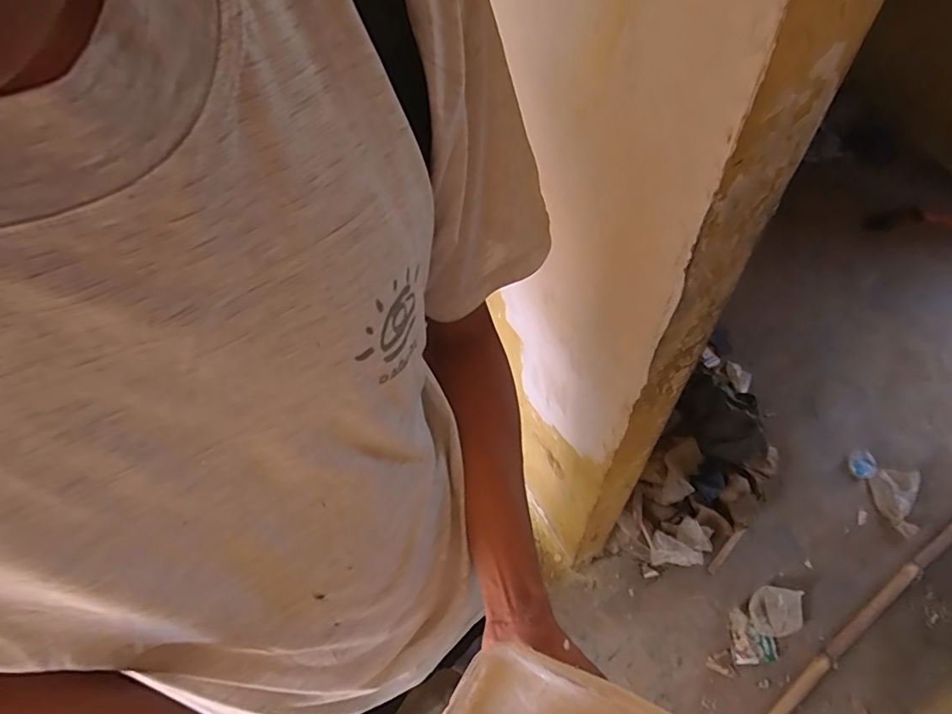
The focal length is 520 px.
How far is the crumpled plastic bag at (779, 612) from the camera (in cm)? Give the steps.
Opposite edges: (747, 612), (803, 612)
Real size ≈ 15.0 cm
Size in pixels = 803 - 747 = 56 px
Depth = focal length × real size / size in pixels = 520 × 15.0 / 56 = 139.3 cm
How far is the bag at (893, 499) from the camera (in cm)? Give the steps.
Opposite edges: (904, 471), (904, 538)
Real size ≈ 20.4 cm
Size in pixels = 538 - 471 = 67 px
Depth = focal length × real size / size in pixels = 520 × 20.4 / 67 = 158.3 cm
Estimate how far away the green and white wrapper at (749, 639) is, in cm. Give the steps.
Opposite edges: (739, 608), (739, 666)
Real size ≈ 15.6 cm
Size in pixels = 666 - 608 = 58 px
Depth = focal length × real size / size in pixels = 520 × 15.6 / 58 = 139.9 cm
